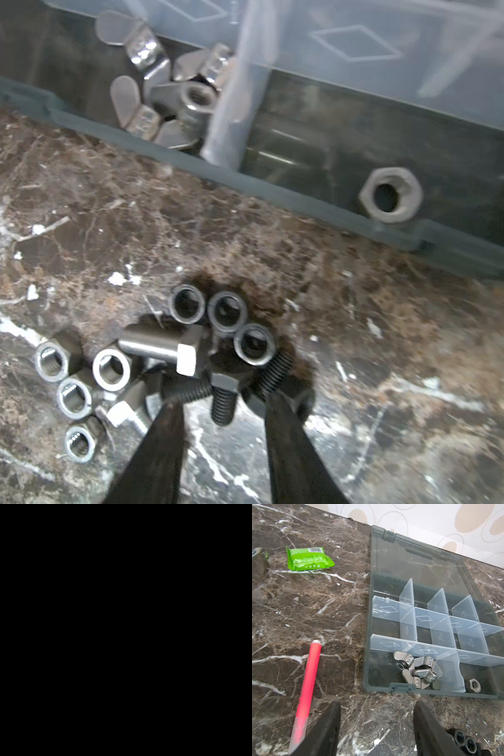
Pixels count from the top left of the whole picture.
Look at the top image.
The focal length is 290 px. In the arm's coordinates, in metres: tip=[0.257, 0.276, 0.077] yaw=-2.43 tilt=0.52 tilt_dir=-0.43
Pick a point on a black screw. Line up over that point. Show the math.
Black screw: pixel (221, 412)
Where the gripper would land: (247, 353)
Error right in the image ≈ -0.013 m
Error up in the image ≈ -0.029 m
Image right, in the arm's axes = (cos(yaw), sin(yaw)) = (cos(-2.43), sin(-2.43)) = (-0.757, -0.653)
Image up, in the arm's axes = (-sin(yaw), cos(yaw)) = (0.653, -0.757)
Move = error right × image right + error up × image up = -0.013 × (-0.757, -0.653) + (-0.029) × (0.653, -0.757) = (-0.009, 0.030) m
Target = tip + move = (0.257, 0.276) + (-0.009, 0.030) = (0.248, 0.306) m
Distance to move = √((-0.009)² + 0.030²) = 0.031 m
Lined up before moving (within 0.02 m)? 0.031 ≥ 0.02, so no
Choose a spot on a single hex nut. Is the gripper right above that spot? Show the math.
Single hex nut: pixel (388, 194)
Where the gripper would land: (247, 353)
Error right in the image ≈ 0.067 m
Error up in the image ≈ 0.074 m
Image right, in the arm's axes = (cos(yaw), sin(yaw)) = (cos(-2.43), sin(-2.43)) = (-0.757, -0.653)
Image up, in the arm's axes = (-sin(yaw), cos(yaw)) = (0.653, -0.757)
Move = error right × image right + error up × image up = 0.067 × (-0.757, -0.653) + 0.074 × (0.653, -0.757) = (-0.002, -0.100) m
Target = tip + move = (0.257, 0.276) + (-0.002, -0.100) = (0.255, 0.176) m
Distance to move = √((-0.002)² + (-0.100)²) = 0.100 m
Lined up (within 0.02 m)? 0.100 ≥ 0.02, so no
